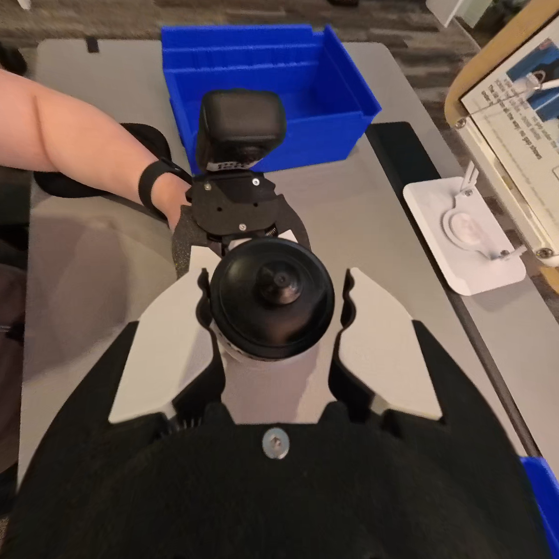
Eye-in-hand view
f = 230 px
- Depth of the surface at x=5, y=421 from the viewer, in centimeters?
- Roughly 26.7 centimeters.
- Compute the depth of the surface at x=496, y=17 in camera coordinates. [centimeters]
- Roughly 245.0 centimeters.
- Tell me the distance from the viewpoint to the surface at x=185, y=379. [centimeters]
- Roughly 6.8 centimeters.
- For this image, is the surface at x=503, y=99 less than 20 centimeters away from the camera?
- No.
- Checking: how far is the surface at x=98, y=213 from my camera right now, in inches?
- Roughly 13.5 inches.
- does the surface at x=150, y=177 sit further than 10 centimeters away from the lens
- Yes.
